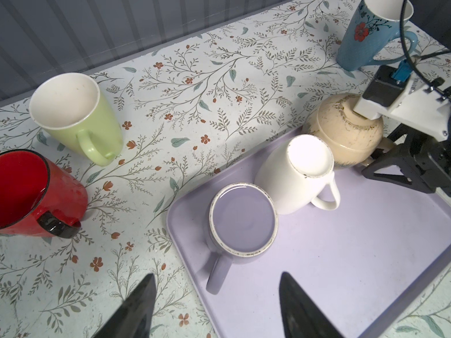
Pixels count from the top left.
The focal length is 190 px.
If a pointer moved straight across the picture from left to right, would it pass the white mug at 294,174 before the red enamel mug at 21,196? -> no
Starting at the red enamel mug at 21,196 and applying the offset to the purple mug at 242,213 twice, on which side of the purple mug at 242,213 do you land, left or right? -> right
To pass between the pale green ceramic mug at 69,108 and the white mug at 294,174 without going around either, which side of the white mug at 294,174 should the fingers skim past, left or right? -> left
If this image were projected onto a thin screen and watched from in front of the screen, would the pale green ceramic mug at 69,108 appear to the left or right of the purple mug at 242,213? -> left
